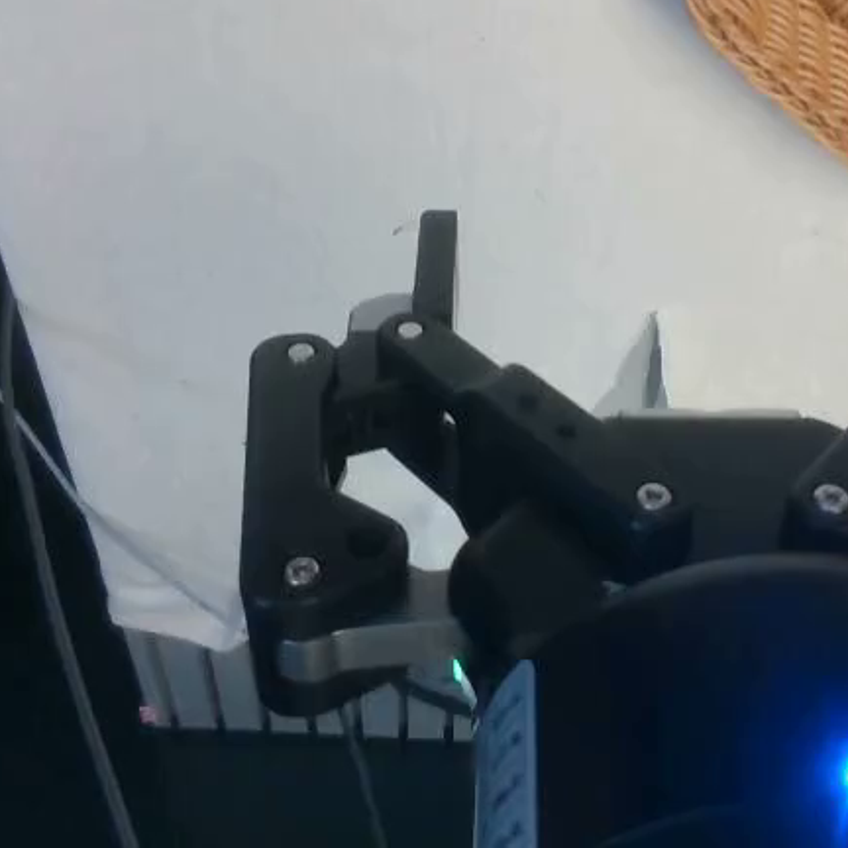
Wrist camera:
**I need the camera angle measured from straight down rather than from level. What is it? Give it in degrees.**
48°

